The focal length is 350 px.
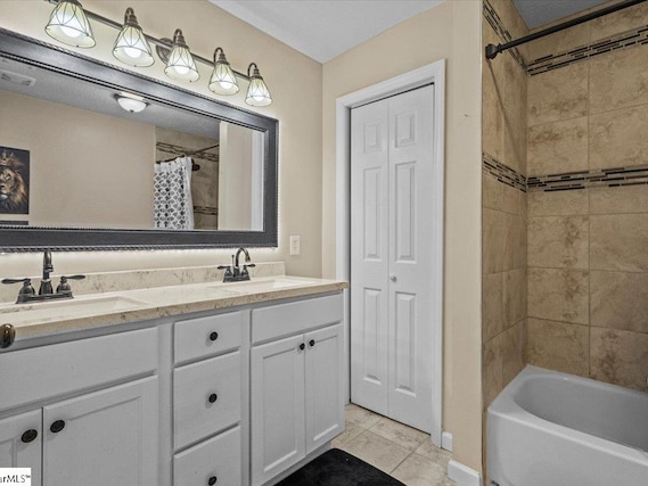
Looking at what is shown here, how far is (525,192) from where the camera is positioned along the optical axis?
2.18 metres

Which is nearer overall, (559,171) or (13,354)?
(13,354)

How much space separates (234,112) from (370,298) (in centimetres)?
144

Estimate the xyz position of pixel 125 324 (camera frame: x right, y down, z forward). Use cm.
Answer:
(-63, 26, 114)

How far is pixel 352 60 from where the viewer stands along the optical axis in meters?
2.42

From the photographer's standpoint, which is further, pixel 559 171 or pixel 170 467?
pixel 559 171

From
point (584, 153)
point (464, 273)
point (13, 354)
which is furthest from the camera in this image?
point (584, 153)

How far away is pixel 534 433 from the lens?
146 centimetres

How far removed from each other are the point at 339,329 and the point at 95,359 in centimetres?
111

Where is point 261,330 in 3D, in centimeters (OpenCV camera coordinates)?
(-26, 37, 151)

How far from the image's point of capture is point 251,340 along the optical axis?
147cm

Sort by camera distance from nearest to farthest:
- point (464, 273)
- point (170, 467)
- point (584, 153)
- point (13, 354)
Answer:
point (13, 354), point (170, 467), point (464, 273), point (584, 153)

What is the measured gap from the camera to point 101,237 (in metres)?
1.57

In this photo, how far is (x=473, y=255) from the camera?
5.34 ft

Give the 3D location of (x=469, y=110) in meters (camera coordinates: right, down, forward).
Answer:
(0.69, -0.63, 1.64)

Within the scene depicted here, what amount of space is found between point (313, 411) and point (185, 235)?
3.59ft

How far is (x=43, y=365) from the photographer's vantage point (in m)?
0.99

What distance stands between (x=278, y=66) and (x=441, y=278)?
1684mm

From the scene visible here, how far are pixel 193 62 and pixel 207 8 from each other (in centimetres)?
40

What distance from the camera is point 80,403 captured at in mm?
1047

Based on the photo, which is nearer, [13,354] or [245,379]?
[13,354]

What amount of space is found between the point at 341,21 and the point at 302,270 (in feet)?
5.22

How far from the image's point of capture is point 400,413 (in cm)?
218
